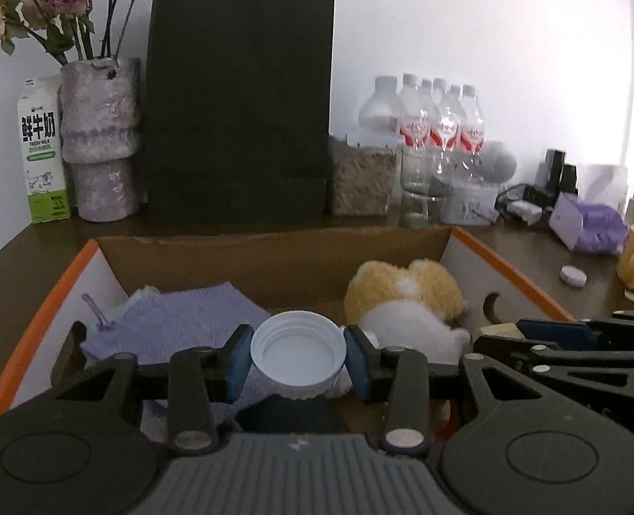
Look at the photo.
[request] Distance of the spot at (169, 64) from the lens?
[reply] 15.9 inches
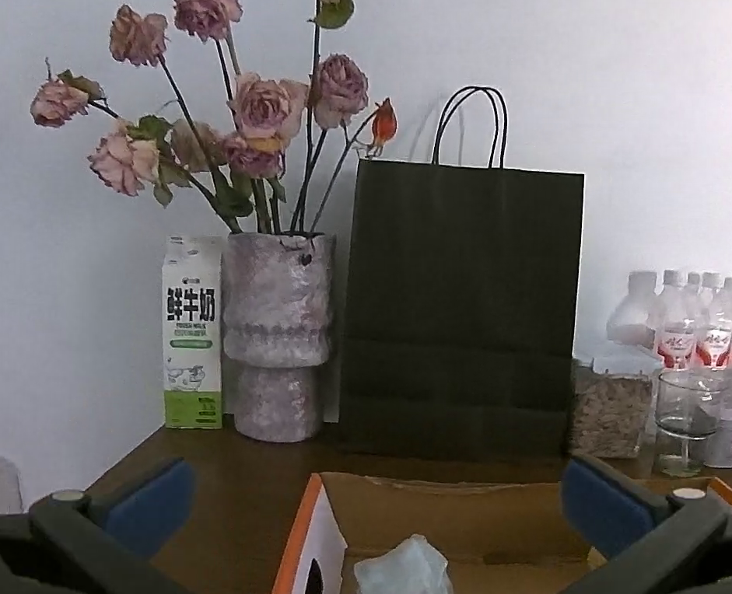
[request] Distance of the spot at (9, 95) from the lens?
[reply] 30.4 inches
